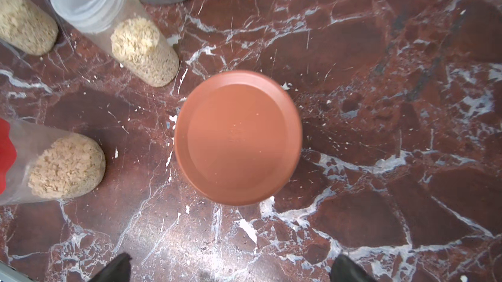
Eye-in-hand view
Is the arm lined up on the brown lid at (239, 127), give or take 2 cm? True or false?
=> false
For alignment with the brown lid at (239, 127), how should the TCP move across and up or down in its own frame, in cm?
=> right by 0.5 cm / up by 4.2 cm
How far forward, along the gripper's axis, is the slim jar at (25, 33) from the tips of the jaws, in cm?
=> 23.6 cm
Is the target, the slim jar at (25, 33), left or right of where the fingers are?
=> left
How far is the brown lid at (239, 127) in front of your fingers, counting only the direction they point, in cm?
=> 5.7 cm
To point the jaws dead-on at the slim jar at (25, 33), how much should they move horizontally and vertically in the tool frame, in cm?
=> left by 27.2 cm / up by 9.5 cm
